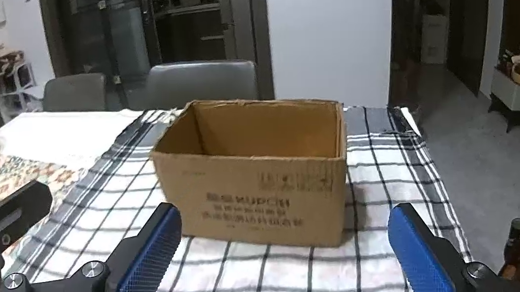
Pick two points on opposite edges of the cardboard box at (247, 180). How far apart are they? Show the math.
True size ~ 20.3 cm
Edge pixels: (247, 241), (249, 100)
Size in pixels = sqrt((249 - 247)**2 + (241 - 100)**2) = 141 px
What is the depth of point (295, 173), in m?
0.328
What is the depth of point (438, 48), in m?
3.219
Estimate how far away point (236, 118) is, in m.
0.472
